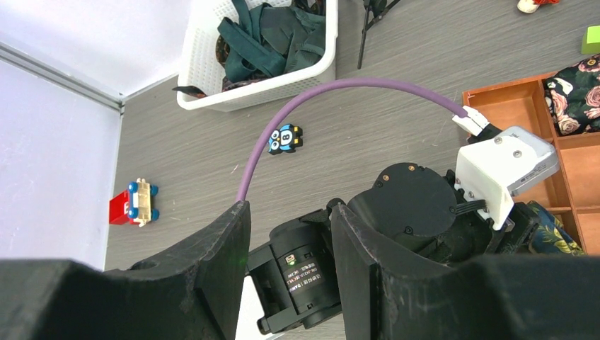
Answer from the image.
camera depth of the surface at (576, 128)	360 mm
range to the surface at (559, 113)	363 mm
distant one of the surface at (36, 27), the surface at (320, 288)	The surface at (36, 27)
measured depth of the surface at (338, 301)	234 mm
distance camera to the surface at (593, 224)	363 mm
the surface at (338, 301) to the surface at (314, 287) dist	21 mm
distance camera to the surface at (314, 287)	236 mm
